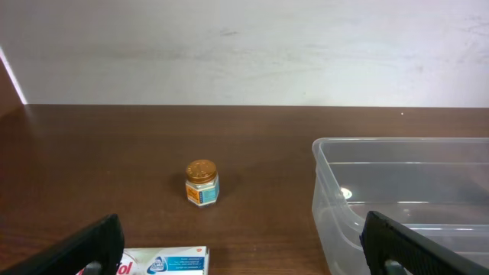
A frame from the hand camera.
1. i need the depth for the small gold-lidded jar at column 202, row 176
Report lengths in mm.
roughly 319mm
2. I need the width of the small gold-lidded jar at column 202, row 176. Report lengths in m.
roughly 0.043m
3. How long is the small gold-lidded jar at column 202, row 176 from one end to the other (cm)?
roughly 6.1cm
